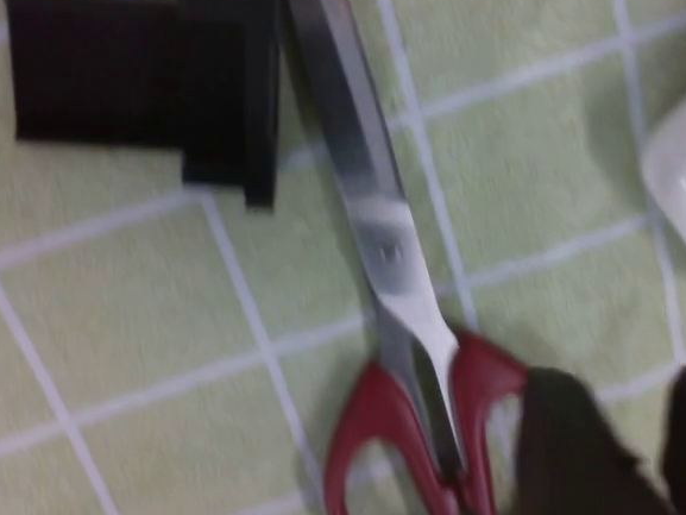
the point at <408, 63> vs the point at <241, 12>, which is further away The point at <408, 63>
Using depth, how far is the point at <581, 246> from the scissors at <392, 340> in millimetres? Approximately 49 mm
Compute the depth of the point at <341, 312> in camera coordinates. (Unit: millimetres) Approximately 164 mm
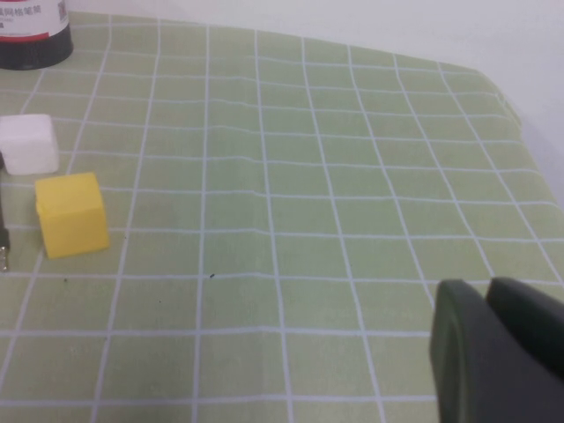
the point at <465, 49> vs the yellow cube at <71, 214>, which is further away The point at <465, 49>
Using depth, how far is the yellow cube at <71, 214> from the point at <395, 63> in millimetres? Approximately 412 mm
Compute the depth of the point at <107, 322> in camera coordinates. (Unit: millimetres) Approximately 298 mm
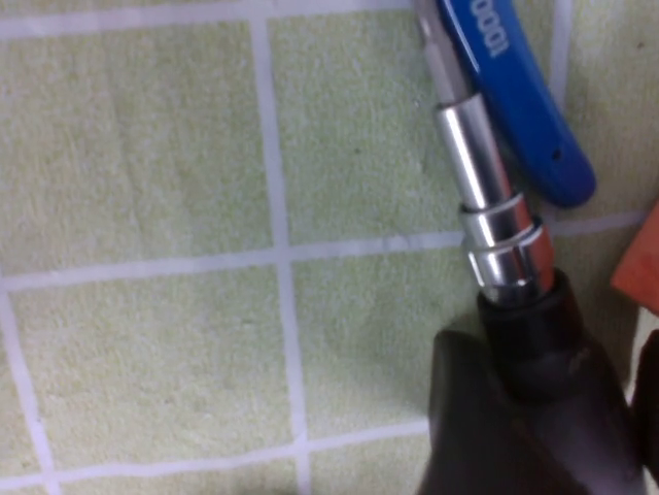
Using depth, how far is the point at <604, 458> from the point at <177, 244> in millimetres? Approximately 79 mm
Compute the depth of the thick screwdriver at <489, 222> in camera coordinates. (Unit: millimetres) Approximately 101 mm
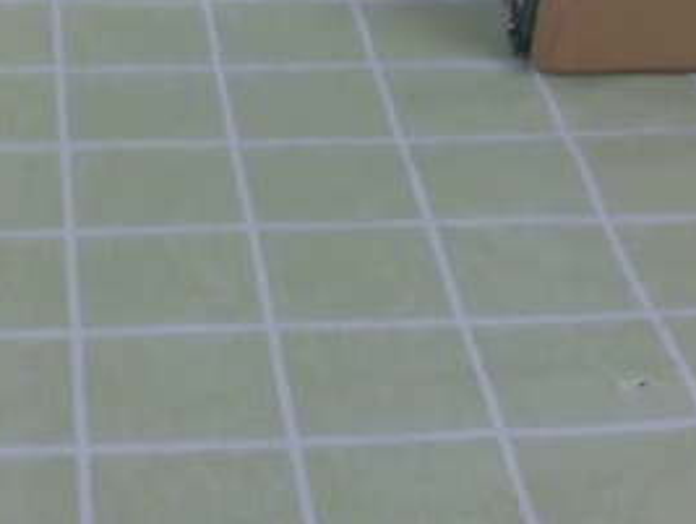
Using depth, how far is the point at <84, 334> from the point at <95, 308> in millimetres? Approximately 10 mm
Compute the depth of the point at <220, 74> in camera coordinates. (Unit: millimetres) Approximately 483 mm
